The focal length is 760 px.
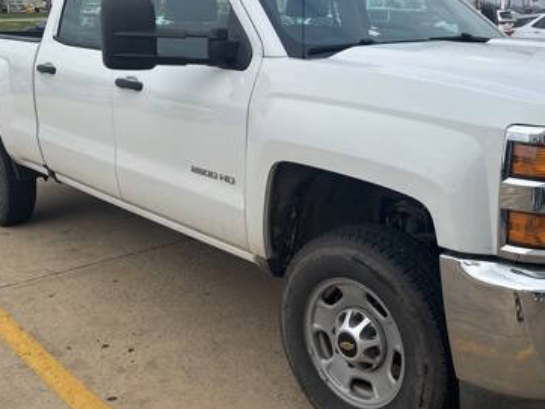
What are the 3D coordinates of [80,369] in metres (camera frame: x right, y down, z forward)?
(-0.90, 0.77, 3.74)

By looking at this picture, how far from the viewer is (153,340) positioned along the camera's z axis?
13.2 feet

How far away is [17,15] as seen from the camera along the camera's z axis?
68.7 m

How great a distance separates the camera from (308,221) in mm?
3373

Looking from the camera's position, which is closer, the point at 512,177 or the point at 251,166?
the point at 512,177

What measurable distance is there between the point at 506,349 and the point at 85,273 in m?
3.26

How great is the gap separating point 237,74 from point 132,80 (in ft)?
2.85

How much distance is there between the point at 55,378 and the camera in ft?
12.0

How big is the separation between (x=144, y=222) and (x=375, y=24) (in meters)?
2.99

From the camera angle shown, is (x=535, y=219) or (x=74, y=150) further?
(x=74, y=150)

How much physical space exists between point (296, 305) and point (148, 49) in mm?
1199

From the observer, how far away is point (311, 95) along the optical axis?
115 inches

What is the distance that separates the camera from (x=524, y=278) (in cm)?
227

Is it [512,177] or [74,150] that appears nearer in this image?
[512,177]

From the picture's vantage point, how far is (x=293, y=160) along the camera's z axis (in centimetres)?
299

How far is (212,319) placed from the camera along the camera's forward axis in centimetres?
425

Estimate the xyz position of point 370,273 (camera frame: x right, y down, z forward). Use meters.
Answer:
(0.35, 0.25, 2.71)

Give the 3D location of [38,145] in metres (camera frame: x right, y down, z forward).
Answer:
(-1.51, -0.39, 5.07)

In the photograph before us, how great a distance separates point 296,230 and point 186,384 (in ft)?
2.87

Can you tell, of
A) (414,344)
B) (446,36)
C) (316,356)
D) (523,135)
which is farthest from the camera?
(446,36)

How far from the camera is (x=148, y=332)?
410 cm

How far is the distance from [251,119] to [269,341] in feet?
4.30

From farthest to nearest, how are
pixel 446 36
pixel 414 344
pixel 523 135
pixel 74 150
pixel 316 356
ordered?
pixel 74 150 → pixel 446 36 → pixel 316 356 → pixel 414 344 → pixel 523 135
